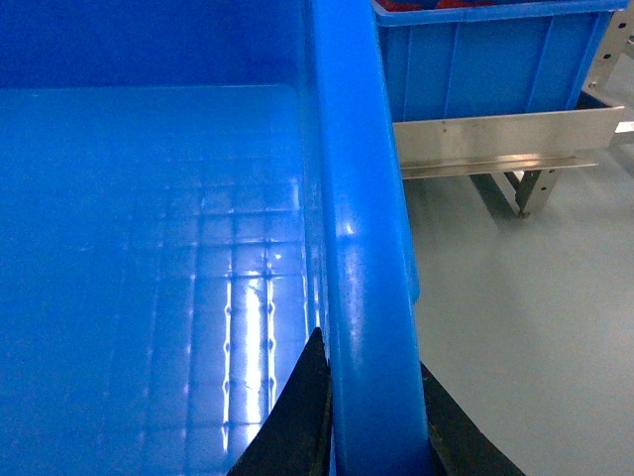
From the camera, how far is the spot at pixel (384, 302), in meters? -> It's 0.074 m away.
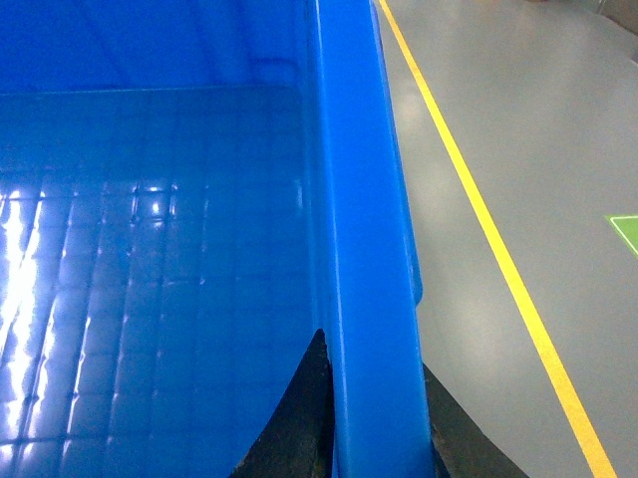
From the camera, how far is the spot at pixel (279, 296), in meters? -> It's 0.234 m away.
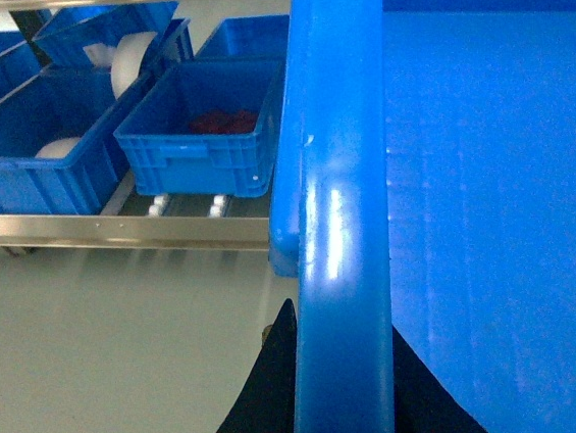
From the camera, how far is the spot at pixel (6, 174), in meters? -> It's 0.881 m away.
